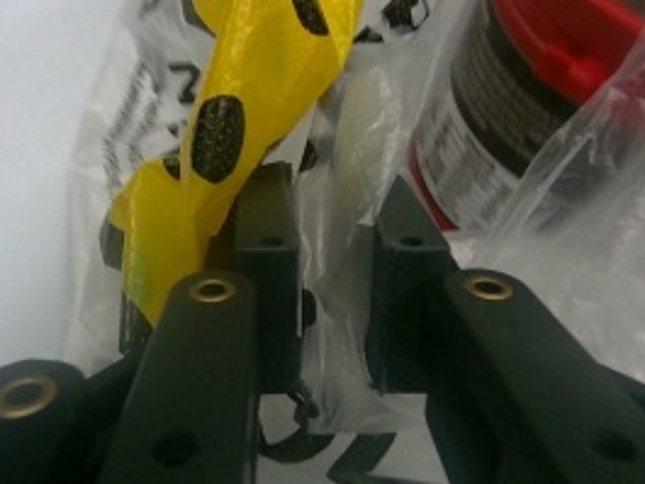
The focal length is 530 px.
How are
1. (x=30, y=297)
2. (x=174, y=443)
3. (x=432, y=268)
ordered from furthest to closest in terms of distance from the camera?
(x=30, y=297) > (x=432, y=268) > (x=174, y=443)

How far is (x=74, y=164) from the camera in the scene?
0.485 feet

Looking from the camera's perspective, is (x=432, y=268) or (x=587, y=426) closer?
(x=587, y=426)

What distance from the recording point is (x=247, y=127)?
0.09 m

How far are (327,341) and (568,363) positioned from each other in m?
0.04

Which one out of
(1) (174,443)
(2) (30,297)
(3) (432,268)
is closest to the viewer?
(1) (174,443)

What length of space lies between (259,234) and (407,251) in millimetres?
22

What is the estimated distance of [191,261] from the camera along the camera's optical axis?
0.299 feet

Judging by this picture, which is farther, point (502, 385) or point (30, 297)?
point (30, 297)

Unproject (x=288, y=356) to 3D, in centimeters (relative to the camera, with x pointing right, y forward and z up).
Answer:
(-0.5, 7.9, -1.7)

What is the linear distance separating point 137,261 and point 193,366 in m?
0.04

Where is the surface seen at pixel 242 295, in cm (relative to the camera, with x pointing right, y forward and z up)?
(-1.1, 7.2, -0.7)

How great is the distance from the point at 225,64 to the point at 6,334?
0.09m

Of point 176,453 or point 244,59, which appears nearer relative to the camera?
point 176,453

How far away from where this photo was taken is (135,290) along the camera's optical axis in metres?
0.09

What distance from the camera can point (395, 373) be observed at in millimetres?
84

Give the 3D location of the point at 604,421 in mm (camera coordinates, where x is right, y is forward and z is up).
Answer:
(27, 54, -17)

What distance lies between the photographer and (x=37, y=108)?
155 mm

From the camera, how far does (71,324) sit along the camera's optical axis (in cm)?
11.8

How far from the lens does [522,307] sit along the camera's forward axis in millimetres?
72

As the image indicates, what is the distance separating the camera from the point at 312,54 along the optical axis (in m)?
0.09
